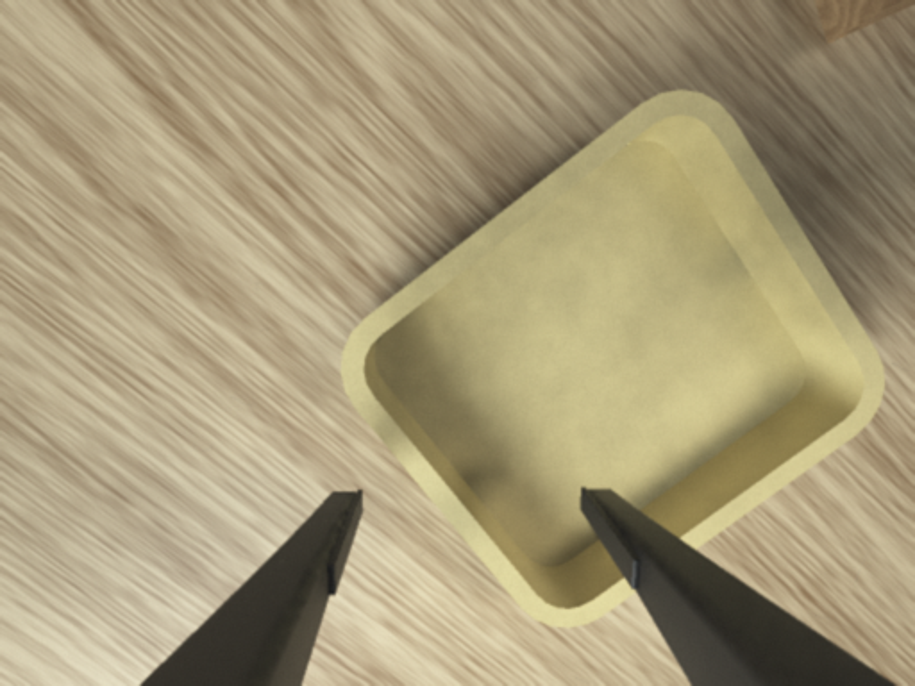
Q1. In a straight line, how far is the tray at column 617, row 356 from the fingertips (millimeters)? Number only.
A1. 67

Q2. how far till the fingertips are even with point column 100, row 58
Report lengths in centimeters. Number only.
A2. 3.2

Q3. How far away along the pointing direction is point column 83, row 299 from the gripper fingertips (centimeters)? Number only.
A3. 3.3

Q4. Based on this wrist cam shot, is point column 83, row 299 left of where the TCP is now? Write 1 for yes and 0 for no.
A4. 1

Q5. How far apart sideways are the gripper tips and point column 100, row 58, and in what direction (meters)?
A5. 0.108 to the left

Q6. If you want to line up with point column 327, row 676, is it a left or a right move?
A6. left

